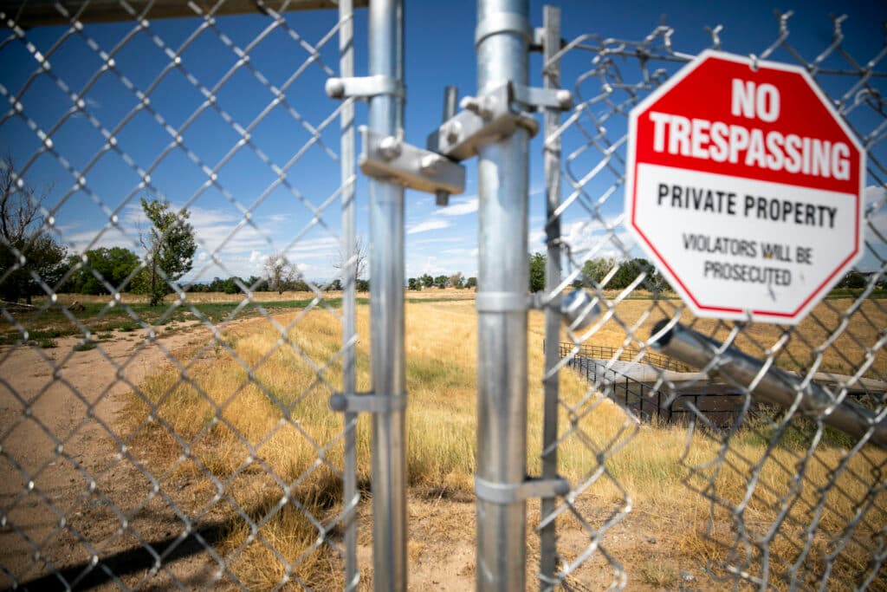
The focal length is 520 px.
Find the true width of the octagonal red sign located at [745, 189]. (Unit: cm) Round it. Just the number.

31

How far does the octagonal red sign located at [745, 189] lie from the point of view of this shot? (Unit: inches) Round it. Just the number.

22

